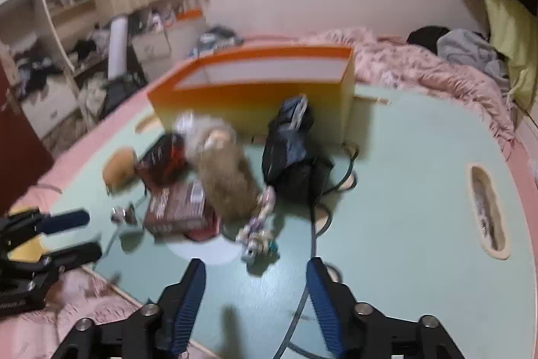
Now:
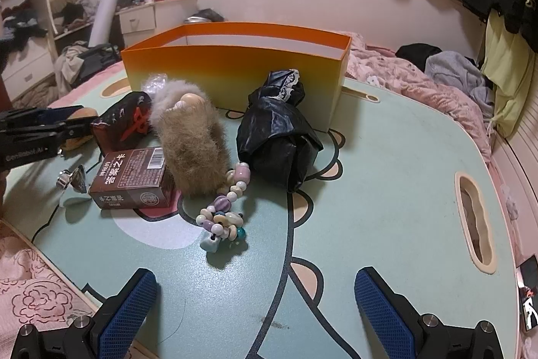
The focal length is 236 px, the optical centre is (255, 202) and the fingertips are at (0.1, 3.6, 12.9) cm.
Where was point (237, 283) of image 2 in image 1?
[272, 287]
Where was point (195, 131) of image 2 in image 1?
[226, 168]
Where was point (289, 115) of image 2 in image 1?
[302, 143]
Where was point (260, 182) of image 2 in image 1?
[286, 201]
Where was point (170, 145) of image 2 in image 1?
[207, 182]
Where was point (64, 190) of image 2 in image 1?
[118, 225]
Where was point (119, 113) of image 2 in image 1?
[158, 156]
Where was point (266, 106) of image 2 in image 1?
[281, 138]
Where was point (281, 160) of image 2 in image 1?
[299, 182]
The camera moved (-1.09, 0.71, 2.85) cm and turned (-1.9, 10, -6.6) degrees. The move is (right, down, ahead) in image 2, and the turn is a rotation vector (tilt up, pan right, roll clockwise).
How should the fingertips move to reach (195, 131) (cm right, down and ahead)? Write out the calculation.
Same point in image 1: (226, 168)
Lens distortion: too large to triangulate
Depth by eye ~ 11.9 cm
Right of the camera ~ -3.2 cm
Down from the camera ~ -3.7 cm
From the fingertips = (right, down, depth) - fingertips = (-3.2, -3.7, 11.9) - (0.1, 3.6, 12.9) = (-3.3, -7.3, -1.0) cm
Would closing now pinch that exact spot? no
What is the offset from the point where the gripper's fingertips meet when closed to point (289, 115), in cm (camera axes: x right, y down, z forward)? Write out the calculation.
Same point in image 1: (302, 143)
Lens distortion: too large to triangulate
Depth by eye ~ 13.3 cm
Right of the camera ~ 2.0 cm
Down from the camera ~ -5.1 cm
From the fingertips = (right, down, depth) - fingertips = (2.0, -5.1, 13.3) - (0.1, 3.6, 12.9) = (1.9, -8.7, 0.4) cm
Would closing now pinch that exact spot? no
